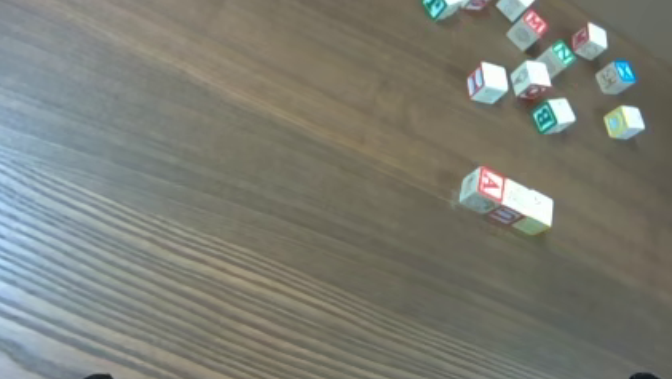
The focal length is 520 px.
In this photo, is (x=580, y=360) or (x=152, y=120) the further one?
(x=580, y=360)

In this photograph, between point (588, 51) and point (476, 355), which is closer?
point (476, 355)

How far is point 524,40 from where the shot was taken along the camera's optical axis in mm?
617

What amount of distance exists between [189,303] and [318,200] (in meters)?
0.134

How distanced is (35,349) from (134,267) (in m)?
0.077

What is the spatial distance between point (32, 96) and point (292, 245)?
218mm

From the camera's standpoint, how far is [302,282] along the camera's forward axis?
41.0cm

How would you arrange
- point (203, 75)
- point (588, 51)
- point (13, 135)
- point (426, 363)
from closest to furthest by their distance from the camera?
point (13, 135), point (426, 363), point (203, 75), point (588, 51)

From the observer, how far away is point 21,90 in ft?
1.294

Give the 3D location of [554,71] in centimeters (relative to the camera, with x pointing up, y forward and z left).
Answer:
(14.2, 61.2, -26.3)

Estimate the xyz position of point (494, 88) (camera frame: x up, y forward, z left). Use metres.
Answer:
(0.106, 0.541, -0.167)

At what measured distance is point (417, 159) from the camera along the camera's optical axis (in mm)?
499

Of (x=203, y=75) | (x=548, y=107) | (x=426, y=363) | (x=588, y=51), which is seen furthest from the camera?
(x=588, y=51)

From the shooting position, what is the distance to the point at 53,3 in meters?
0.431

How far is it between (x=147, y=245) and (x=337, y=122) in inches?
7.83

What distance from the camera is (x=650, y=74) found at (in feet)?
2.346

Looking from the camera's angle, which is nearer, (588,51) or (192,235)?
(192,235)

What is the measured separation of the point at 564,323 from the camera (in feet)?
1.593

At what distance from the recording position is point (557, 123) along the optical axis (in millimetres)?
556

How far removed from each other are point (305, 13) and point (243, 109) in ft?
0.439

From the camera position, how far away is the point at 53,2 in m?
0.432

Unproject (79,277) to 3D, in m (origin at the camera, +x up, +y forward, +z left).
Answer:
(-0.059, 0.357, 0.172)

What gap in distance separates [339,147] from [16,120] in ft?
0.805
